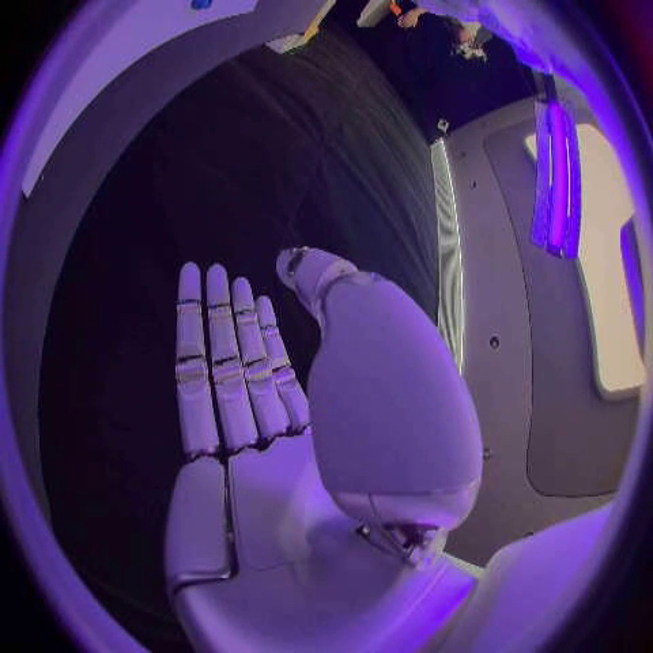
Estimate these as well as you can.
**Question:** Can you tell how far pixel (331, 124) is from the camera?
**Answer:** approximately 805mm

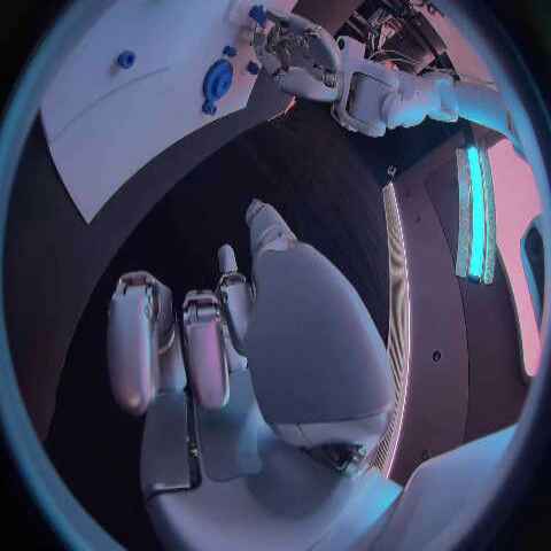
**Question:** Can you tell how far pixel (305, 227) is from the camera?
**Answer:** approximately 979mm

